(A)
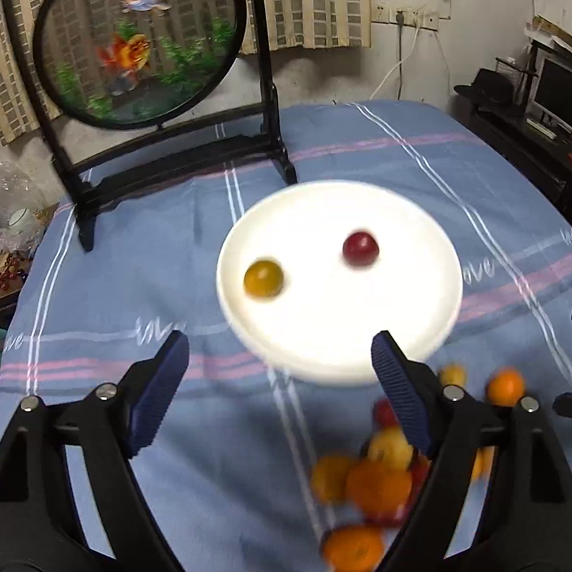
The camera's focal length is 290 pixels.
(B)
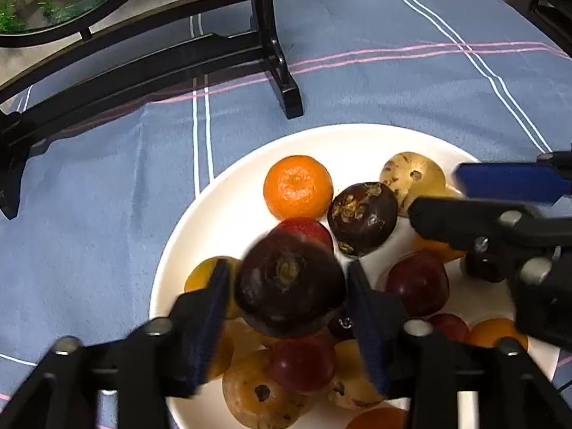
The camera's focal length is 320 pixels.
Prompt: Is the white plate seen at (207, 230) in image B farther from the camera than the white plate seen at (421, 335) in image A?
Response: no

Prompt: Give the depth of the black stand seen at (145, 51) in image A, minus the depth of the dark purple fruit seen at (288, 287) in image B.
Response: 7.2 in

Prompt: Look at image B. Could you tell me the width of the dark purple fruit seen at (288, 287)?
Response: about 1.5 in

